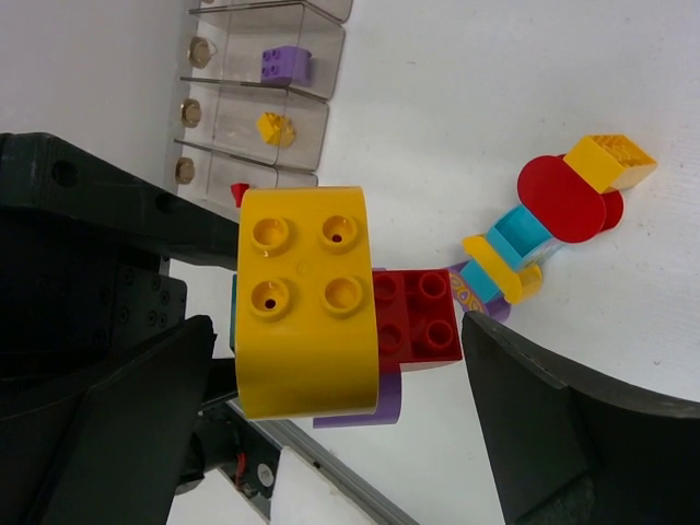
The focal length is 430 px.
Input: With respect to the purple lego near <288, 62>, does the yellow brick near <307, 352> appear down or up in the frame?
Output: Down
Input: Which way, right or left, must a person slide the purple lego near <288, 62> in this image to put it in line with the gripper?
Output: Right
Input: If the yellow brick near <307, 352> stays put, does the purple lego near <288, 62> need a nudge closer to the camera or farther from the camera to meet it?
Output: Closer
